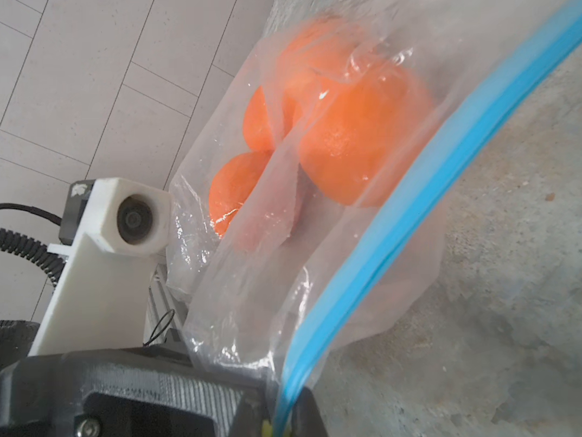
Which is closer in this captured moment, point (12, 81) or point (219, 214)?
point (219, 214)

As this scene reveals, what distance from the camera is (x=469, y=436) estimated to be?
163mm

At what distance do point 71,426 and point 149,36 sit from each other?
60.3 centimetres

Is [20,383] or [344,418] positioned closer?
[20,383]

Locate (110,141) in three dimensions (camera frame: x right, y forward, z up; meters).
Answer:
(-0.311, 0.606, 0.124)

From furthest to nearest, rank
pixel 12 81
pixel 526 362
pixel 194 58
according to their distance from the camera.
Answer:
pixel 194 58
pixel 12 81
pixel 526 362

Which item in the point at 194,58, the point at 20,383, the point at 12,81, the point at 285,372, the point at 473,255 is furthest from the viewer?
the point at 194,58

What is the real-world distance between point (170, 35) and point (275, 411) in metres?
0.65

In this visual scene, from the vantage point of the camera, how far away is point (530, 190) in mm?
169

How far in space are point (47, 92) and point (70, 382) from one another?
567 millimetres

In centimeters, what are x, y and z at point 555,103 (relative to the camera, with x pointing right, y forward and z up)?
(12.1, 17.1, 5.0)

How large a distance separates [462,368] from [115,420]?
147 millimetres

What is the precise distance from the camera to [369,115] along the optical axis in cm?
19.5

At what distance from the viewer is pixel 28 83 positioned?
1.762 ft

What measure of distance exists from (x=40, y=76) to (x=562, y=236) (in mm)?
669

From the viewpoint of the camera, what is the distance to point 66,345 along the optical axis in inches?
6.24

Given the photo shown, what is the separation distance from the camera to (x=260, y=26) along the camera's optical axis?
66.6 cm

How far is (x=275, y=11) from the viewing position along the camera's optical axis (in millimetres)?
567

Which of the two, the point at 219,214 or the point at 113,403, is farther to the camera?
the point at 219,214

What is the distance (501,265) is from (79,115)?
0.63 meters

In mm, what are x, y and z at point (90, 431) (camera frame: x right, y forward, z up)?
(-73, 134, -72)

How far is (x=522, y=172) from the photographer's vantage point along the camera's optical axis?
175 millimetres

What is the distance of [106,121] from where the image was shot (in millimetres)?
595
